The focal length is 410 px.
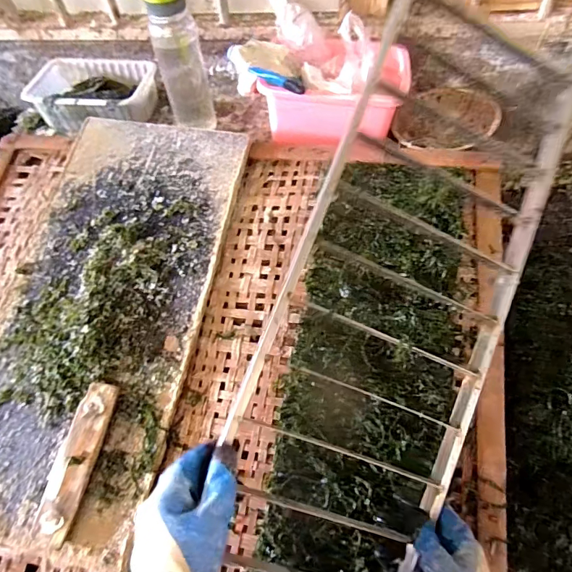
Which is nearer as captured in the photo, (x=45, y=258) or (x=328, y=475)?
(x=328, y=475)

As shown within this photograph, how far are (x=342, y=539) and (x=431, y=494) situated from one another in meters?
0.141

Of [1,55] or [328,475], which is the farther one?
[1,55]

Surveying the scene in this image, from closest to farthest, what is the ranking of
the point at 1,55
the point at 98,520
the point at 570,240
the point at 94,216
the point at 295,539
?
the point at 295,539 < the point at 98,520 < the point at 94,216 < the point at 570,240 < the point at 1,55

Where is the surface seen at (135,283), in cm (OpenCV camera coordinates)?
(-24.9, -0.3, 68.1)

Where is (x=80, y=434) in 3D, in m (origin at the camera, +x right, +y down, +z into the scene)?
(-0.290, 0.210, 0.569)

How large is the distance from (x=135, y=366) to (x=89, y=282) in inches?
6.85

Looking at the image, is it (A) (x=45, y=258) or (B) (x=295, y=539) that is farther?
(A) (x=45, y=258)

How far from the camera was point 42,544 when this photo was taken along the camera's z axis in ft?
1.758

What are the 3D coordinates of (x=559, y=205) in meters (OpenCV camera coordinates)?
(0.631, -0.182, 0.949)

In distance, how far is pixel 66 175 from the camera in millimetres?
798

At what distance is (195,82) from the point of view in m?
0.845

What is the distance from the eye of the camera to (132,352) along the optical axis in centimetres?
63.4

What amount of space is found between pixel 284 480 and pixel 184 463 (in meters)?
0.214

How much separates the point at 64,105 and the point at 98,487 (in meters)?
0.773

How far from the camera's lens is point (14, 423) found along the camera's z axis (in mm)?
620

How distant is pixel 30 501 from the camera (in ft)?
1.876

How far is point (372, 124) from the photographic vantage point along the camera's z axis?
2.567 feet

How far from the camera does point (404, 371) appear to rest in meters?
0.568

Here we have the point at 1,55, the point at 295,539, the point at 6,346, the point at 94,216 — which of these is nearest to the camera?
the point at 295,539

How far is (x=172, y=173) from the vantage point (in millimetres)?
764

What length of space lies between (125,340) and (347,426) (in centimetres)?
36.2

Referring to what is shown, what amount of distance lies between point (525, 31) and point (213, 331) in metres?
0.820
